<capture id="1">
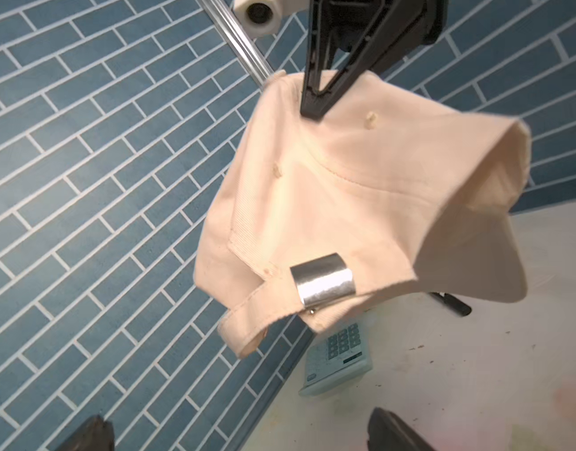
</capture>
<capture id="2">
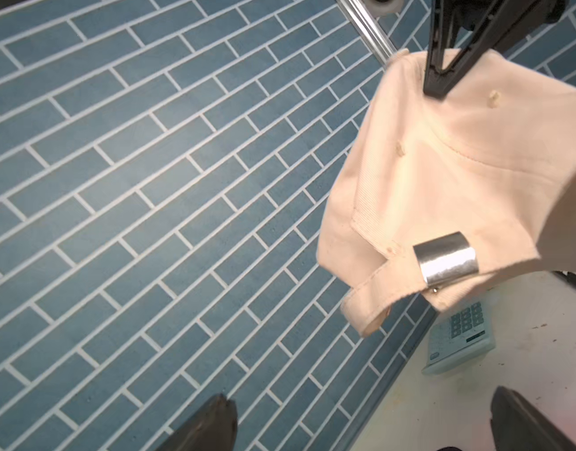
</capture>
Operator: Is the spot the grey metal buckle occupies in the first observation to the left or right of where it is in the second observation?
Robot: Left.
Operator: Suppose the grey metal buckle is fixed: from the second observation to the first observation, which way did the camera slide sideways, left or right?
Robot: Right.
